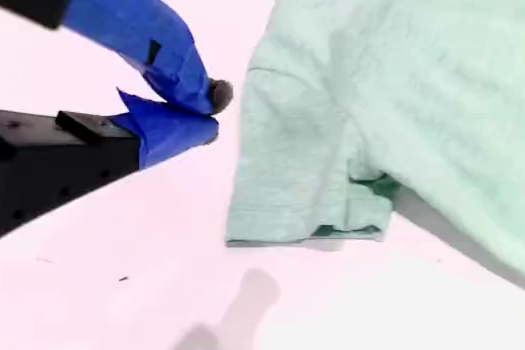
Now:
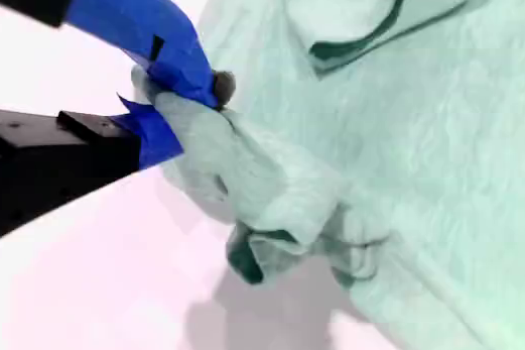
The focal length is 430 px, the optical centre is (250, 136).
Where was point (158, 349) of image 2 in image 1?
[139, 191]
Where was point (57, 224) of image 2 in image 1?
[86, 102]
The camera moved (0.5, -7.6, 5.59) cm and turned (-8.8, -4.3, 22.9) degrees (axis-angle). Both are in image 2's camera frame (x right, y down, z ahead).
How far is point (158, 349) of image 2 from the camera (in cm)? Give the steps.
Same point in image 1: (139, 191)
Lens distortion: too large to triangulate
Depth ≈ 16.8 cm
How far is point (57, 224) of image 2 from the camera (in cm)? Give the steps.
Same point in image 1: (86, 102)
Lens distortion: too large to triangulate
Depth ≈ 22.2 cm
